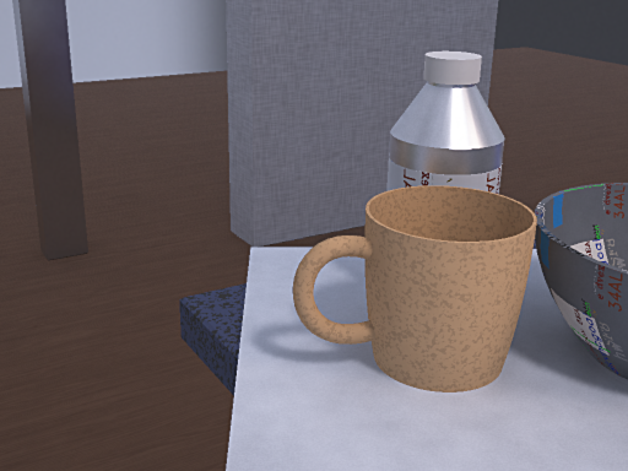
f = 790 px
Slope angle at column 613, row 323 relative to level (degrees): 67
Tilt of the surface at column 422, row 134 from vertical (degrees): 33
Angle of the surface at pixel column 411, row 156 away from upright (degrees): 0
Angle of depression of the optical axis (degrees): 21
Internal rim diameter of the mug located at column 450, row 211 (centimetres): 7.7
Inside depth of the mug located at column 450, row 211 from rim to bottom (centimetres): 7.4
